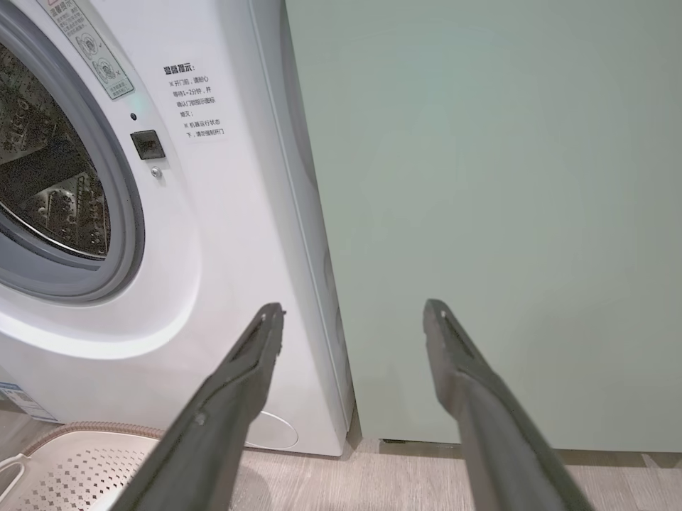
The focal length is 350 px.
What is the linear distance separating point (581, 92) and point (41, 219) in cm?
66.9

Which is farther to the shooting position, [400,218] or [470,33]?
[400,218]

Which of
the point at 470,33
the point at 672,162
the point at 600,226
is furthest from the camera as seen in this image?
the point at 600,226

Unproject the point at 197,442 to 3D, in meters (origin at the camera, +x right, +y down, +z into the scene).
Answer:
(-0.026, 0.034, 0.062)

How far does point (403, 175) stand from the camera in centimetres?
25.2

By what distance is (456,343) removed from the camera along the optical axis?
88 mm

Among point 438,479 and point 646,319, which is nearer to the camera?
point 646,319

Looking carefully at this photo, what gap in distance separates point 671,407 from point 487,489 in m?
0.453

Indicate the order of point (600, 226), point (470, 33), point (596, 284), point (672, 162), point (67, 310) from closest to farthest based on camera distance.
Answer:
point (470, 33), point (672, 162), point (600, 226), point (596, 284), point (67, 310)

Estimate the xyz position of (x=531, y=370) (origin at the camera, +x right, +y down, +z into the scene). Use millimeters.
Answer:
(194, 118, 348)

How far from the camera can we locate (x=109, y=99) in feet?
0.881

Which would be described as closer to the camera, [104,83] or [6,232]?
[104,83]

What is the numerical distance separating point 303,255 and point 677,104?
11.16 inches

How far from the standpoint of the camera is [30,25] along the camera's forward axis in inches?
9.71

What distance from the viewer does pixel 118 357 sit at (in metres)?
0.451

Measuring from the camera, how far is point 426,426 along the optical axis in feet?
1.423

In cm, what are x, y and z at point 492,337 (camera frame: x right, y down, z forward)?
(14.6, 8.0, 33.0)

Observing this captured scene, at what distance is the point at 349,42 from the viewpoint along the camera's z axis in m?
0.209

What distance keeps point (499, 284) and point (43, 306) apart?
0.545 meters

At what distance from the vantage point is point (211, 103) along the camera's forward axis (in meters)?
0.238

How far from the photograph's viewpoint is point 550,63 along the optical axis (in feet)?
0.652

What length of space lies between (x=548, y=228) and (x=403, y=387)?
234 millimetres

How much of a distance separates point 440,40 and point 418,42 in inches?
0.49
